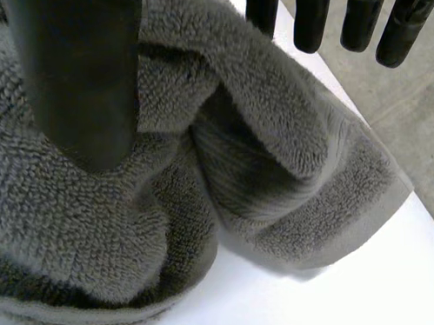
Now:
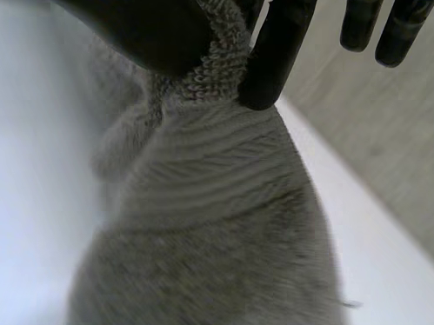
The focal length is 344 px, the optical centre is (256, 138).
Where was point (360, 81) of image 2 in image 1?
out of view
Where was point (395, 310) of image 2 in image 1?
out of view
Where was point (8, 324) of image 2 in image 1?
out of view
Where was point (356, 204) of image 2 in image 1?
out of view
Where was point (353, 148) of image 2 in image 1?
out of view
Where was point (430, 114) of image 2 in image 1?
out of view
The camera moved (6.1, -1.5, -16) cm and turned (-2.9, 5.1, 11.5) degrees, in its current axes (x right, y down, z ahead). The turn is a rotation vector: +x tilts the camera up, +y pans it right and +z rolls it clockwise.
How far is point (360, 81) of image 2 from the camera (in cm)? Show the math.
Same point in image 1: out of view, so can't triangulate
Depth ≈ 70.0 cm
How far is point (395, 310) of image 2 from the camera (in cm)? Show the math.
Same point in image 1: out of view, so can't triangulate
Depth ≈ 53.9 cm
